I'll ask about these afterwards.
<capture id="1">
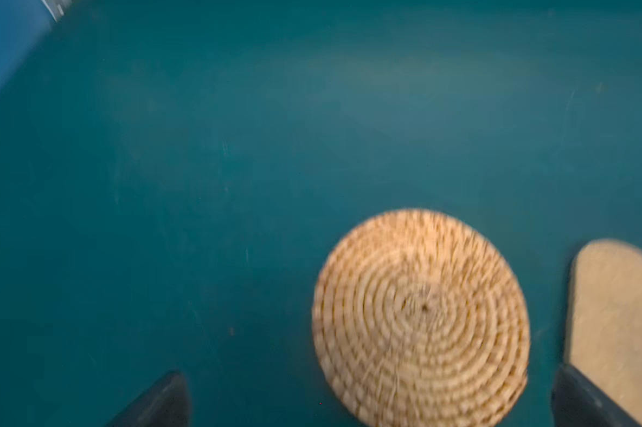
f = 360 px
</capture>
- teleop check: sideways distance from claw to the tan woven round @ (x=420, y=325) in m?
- 0.026 m to the right
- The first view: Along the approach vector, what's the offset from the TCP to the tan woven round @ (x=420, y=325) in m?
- about 0.058 m
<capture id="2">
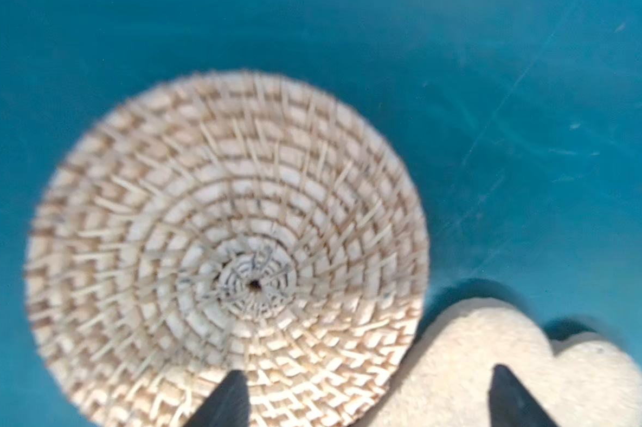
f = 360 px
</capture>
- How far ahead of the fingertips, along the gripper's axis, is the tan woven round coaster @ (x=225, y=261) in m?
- about 0.016 m
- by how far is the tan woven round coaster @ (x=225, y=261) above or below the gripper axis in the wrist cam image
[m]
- 0.025 m up
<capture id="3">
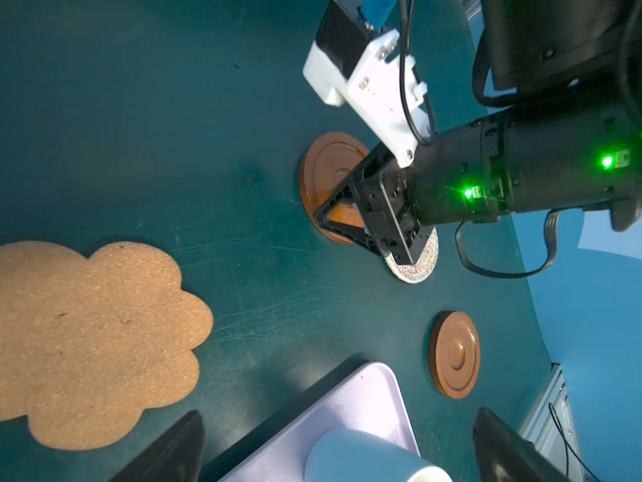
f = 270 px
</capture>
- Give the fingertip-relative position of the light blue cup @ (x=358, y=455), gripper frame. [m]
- 0.017 m to the right; 0.124 m down; 0.061 m forward
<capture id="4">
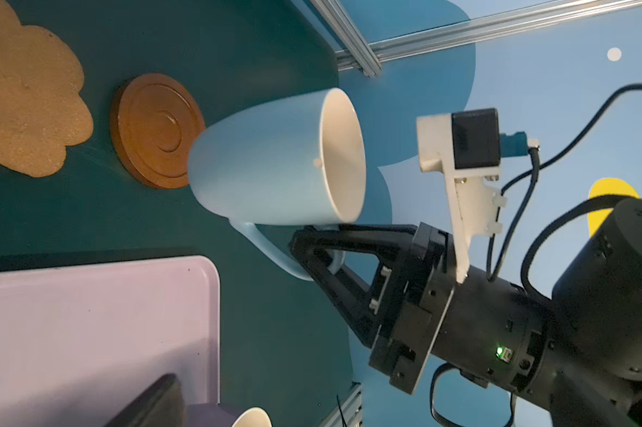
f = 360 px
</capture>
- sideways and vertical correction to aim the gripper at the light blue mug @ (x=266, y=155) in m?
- 0.055 m to the left; 0.003 m up
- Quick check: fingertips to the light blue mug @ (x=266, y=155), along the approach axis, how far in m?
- about 0.130 m
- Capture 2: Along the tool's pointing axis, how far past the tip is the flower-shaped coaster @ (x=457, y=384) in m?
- about 0.016 m
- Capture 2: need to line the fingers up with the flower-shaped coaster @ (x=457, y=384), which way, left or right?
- right
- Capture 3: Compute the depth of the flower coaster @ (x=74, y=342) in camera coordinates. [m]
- about 0.155 m
